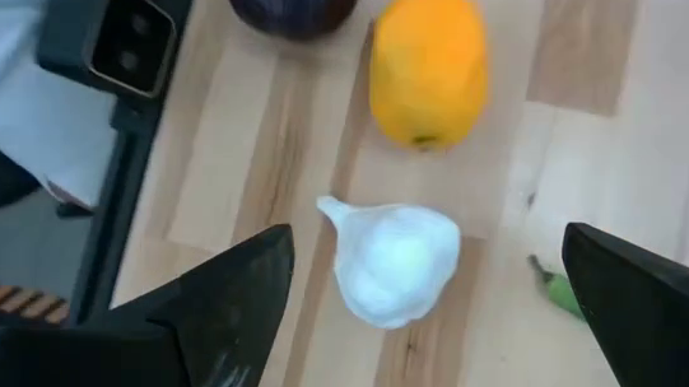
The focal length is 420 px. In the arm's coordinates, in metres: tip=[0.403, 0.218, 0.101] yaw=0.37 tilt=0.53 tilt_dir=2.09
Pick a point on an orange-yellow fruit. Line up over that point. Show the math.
Orange-yellow fruit: at (429, 54)
Going straight down, the gripper lands at: (432, 242)
Gap right in the picture ≈ 0.000 m
Gap up in the picture ≈ 0.073 m
Picture right, in the arm's axes = (cos(yaw), sin(yaw)) = (cos(0.37), sin(0.37)) = (0.932, 0.362)
Picture up, in the arm's axes = (-sin(yaw), cos(yaw)) = (-0.362, 0.932)
Move = gap right · picture right + gap up · picture up = 0.000 · (0.932, 0.362) + 0.073 · (-0.362, 0.932) = (-0.026, 0.068) m
New position = tip + move = (0.403, 0.218) + (-0.026, 0.068) = (0.377, 0.286) m
Length of the move = √((-0.026)² + 0.068²) = 0.073 m
Already lined up (within 0.02 m)? 0.073 ≥ 0.02, so no
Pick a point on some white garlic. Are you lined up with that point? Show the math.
White garlic: at (399, 238)
Going straight down, the gripper lands at: (432, 242)
Gap right in the picture ≈ -0.013 m
Gap up in the picture ≈ 0.001 m
Picture right, in the arm's axes = (cos(yaw), sin(yaw)) = (cos(0.37), sin(0.37)) = (0.932, 0.362)
Picture up, in the arm's axes = (-sin(yaw), cos(yaw)) = (-0.362, 0.932)
Move = gap right · picture right + gap up · picture up = -0.013 · (0.932, 0.362) + 0.001 · (-0.362, 0.932) = (-0.012, -0.004) m
New position = tip + move = (0.403, 0.218) + (-0.012, -0.004) = (0.391, 0.214) m
Length of the move = √((-0.012)² + (-0.004)²) = 0.013 m
Lined up (within 0.02 m)? 0.013 < 0.02, so yes
